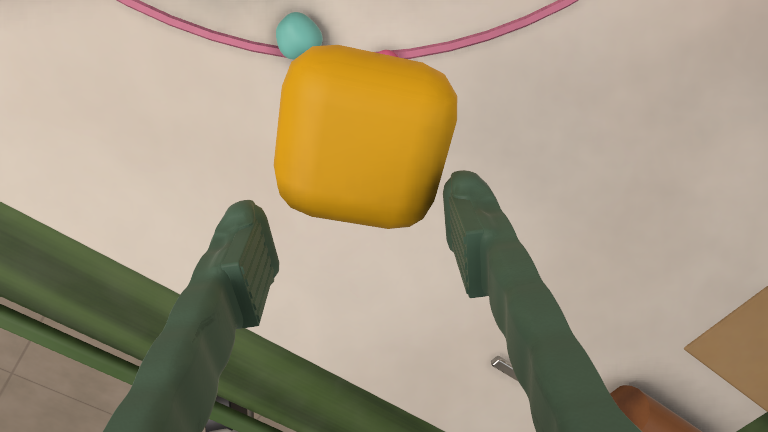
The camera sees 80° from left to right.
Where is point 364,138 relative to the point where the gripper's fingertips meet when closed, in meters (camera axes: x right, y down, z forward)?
(0.003, -0.030, -0.024)

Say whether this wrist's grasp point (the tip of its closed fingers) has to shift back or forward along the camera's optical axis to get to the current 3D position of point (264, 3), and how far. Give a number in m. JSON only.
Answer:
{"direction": "forward", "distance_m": 0.123}

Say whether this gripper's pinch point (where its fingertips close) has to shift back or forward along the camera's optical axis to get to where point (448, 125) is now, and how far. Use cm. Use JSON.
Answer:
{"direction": "back", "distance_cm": 1.9}

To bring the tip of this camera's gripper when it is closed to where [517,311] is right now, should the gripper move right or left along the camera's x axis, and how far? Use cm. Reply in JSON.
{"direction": "right", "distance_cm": 4.1}

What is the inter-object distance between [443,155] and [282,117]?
58mm

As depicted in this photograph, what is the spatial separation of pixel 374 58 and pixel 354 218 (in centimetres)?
5.7

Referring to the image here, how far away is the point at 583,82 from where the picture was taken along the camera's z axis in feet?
1.087

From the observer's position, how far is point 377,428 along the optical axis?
0.494 m

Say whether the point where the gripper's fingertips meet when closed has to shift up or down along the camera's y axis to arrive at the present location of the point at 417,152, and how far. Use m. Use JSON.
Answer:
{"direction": "up", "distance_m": 0.026}

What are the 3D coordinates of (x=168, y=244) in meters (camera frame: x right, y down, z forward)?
(-0.178, 0.024, 0.379)

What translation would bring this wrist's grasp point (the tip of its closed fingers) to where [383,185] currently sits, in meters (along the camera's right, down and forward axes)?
(0.010, -0.015, -0.016)

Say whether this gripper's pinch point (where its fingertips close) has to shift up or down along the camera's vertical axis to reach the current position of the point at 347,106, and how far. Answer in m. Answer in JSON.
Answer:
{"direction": "up", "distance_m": 0.039}

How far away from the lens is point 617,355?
45.5cm

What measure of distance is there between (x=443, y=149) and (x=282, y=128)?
0.185 feet

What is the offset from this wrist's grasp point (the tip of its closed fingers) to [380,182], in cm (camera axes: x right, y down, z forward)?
(0.9, -1.6, -1.7)

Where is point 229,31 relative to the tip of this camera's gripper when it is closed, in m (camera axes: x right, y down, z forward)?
(-0.094, -0.128, 0.130)

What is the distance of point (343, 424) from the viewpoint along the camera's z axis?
48.9cm

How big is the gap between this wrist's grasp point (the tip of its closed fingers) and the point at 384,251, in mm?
215

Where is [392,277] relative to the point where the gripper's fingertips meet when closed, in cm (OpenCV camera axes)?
(1.7, 5.0, 22.6)

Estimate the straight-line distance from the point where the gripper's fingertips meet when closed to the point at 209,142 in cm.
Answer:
21.2
